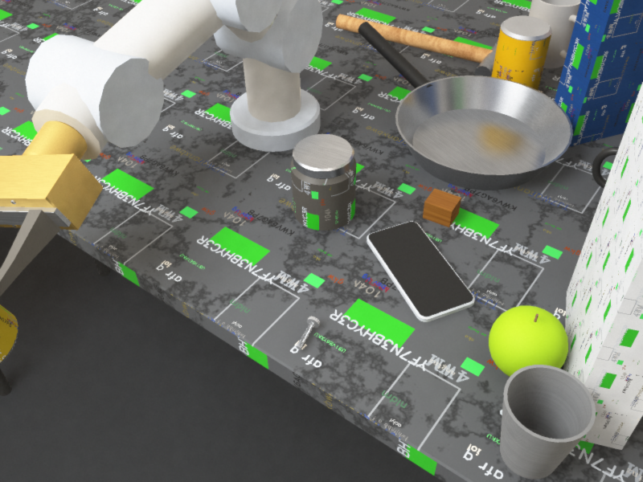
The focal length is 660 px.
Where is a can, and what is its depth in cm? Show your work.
Position in the image: (522, 50)
Edges: (513, 81), (529, 16)
Span in the image = √((529 − 513)² + (81 − 16)²) = 67 px
Actual span ≈ 9.7 cm
Distance = focal length × actual span / span in the image = 660 × 9.7 / 67 = 95.6 cm
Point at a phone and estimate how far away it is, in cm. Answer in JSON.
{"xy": [419, 271], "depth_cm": 76.6}
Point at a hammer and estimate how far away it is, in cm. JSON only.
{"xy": [427, 42], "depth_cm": 113.3}
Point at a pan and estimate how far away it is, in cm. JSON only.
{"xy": [476, 125], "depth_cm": 98.1}
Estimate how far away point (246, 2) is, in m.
0.730
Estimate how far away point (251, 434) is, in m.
1.382
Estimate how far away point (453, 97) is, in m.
1.007
